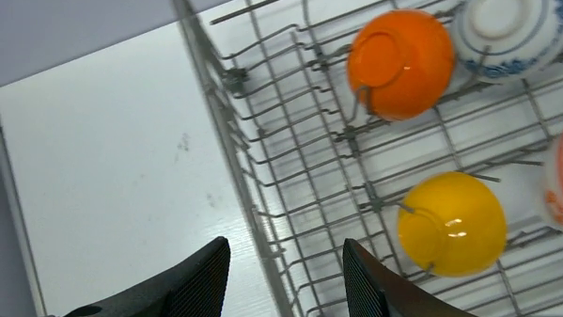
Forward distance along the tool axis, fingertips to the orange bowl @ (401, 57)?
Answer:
It's 9.7 in.
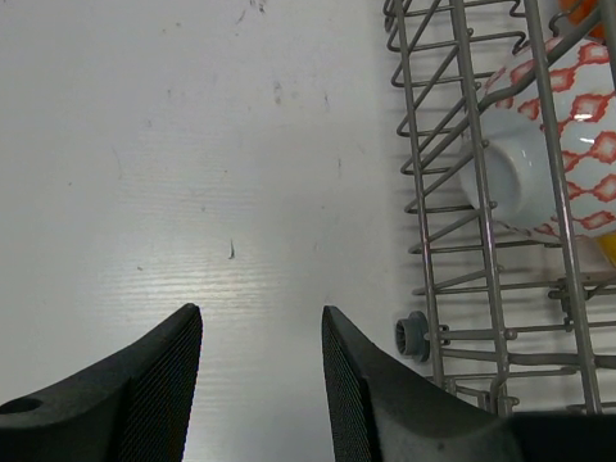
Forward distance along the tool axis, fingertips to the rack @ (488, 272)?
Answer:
It's 2.3 in.
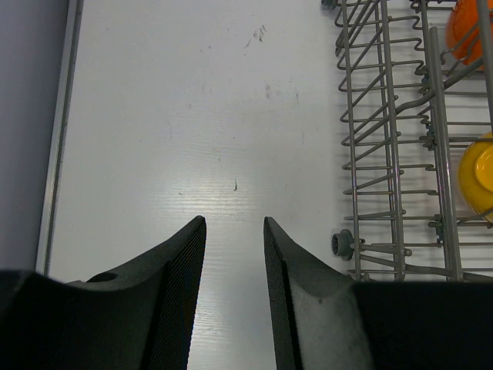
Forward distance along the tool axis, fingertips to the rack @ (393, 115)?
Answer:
It's 4.3 in.
